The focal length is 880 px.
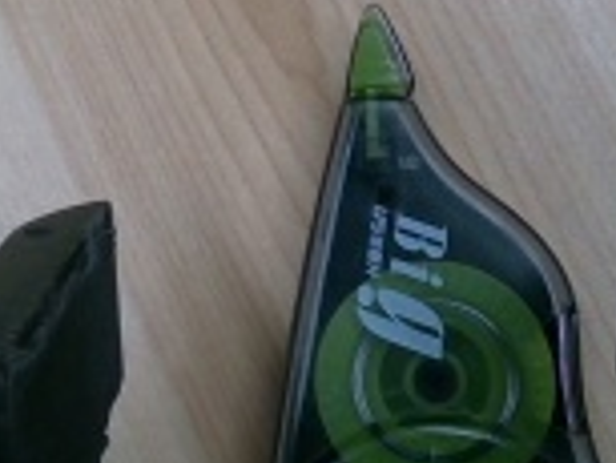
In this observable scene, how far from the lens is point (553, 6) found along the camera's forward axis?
0.439 ft

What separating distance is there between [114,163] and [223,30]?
0.026m

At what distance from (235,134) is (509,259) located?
0.045 metres

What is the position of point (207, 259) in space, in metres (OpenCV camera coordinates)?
(-0.015, 0.004, 0.129)

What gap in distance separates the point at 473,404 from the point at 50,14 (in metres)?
0.086

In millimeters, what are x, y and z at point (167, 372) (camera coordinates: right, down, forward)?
(-20, 20, 127)

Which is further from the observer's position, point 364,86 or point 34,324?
point 364,86

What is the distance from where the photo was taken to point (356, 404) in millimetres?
112

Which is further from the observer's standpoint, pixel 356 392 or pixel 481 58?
pixel 481 58

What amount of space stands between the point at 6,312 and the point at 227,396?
0.187 ft

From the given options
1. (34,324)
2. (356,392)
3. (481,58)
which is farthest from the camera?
(481,58)

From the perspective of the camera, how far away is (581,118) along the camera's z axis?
5.18 inches

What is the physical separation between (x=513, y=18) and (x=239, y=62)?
4.3 centimetres

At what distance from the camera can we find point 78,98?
0.132m

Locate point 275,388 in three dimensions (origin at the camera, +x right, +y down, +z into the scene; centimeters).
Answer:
(-0.5, 2.2, 12.7)

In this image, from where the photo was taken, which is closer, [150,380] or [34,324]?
[34,324]

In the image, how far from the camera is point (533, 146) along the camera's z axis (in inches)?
5.16

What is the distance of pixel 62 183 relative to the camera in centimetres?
13.1

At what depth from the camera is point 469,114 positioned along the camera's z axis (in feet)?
0.432

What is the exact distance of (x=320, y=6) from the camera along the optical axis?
134 millimetres

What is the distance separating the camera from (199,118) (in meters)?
0.132

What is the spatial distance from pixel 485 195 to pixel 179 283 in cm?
4.6

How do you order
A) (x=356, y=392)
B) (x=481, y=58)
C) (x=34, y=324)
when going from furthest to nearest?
(x=481, y=58) → (x=356, y=392) → (x=34, y=324)
